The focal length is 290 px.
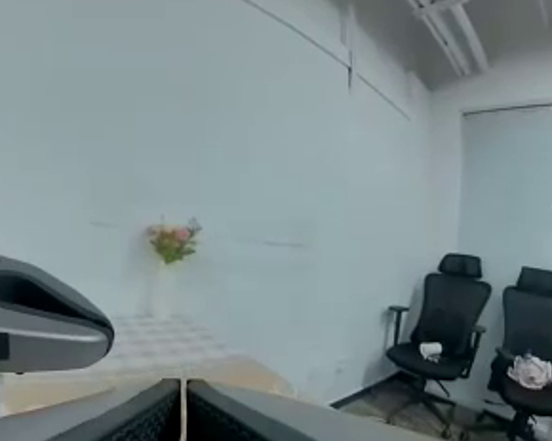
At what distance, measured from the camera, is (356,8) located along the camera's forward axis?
1759mm

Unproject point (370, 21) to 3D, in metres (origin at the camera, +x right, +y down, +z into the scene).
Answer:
(0.725, -1.379, 1.863)

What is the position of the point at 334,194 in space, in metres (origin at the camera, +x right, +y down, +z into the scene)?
(0.308, -0.135, 1.562)

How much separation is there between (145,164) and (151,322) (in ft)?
1.766

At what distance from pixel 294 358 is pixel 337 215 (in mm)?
789

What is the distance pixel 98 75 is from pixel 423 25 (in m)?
3.025

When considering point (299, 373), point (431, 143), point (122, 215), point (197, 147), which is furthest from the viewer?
point (431, 143)

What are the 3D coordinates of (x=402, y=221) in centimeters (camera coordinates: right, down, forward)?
(93.4, 0.2, 214.6)

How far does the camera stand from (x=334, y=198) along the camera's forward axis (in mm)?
1563

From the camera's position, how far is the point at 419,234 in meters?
2.386

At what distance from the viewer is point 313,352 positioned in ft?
5.100

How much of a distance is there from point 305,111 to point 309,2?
26.44 inches

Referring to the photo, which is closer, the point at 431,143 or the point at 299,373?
the point at 299,373

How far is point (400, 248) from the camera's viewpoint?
7.076ft

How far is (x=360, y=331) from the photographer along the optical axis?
1.875 m

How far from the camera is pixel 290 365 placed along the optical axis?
1436 mm

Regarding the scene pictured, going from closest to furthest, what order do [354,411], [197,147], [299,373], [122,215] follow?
[122,215] → [197,147] → [299,373] → [354,411]

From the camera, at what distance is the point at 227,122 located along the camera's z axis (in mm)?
1093

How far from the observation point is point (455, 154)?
2.354 meters

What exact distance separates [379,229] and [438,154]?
109.6cm

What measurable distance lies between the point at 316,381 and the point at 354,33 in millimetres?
2142

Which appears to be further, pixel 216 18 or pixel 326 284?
pixel 326 284

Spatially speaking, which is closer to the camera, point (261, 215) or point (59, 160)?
point (59, 160)
